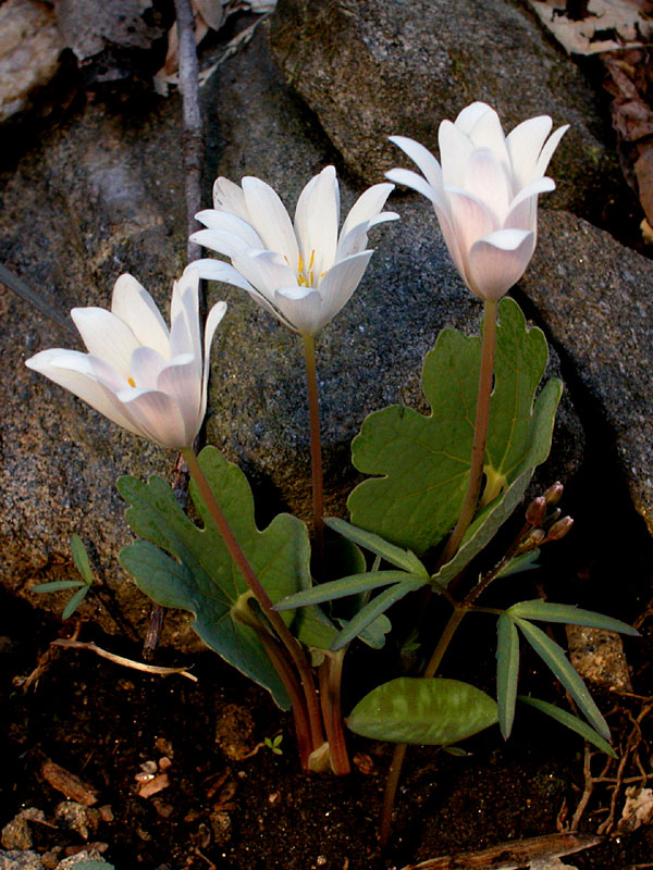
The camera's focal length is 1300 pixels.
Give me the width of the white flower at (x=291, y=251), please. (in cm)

about 4.5 cm

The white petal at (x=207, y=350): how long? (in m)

about 0.030 m

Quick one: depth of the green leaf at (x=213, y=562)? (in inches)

about 13.7 in

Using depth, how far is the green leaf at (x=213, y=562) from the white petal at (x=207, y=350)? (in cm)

about 6.7 cm

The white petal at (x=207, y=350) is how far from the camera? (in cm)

about 30.9 cm

